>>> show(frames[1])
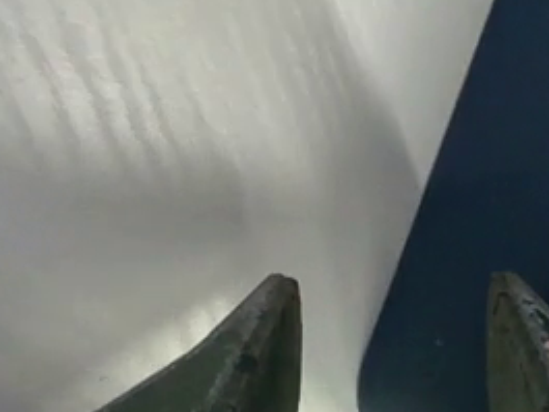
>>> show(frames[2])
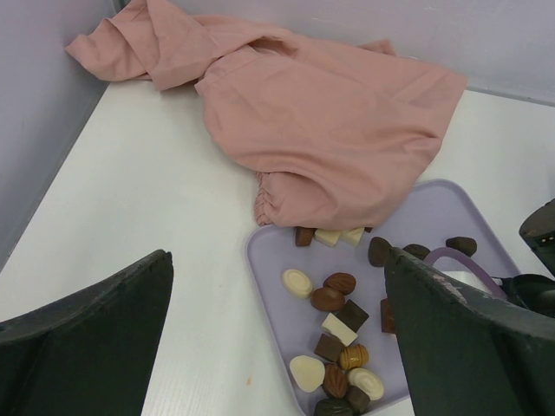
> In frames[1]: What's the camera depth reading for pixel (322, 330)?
17.0 cm
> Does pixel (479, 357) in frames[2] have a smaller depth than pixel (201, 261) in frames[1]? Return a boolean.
true
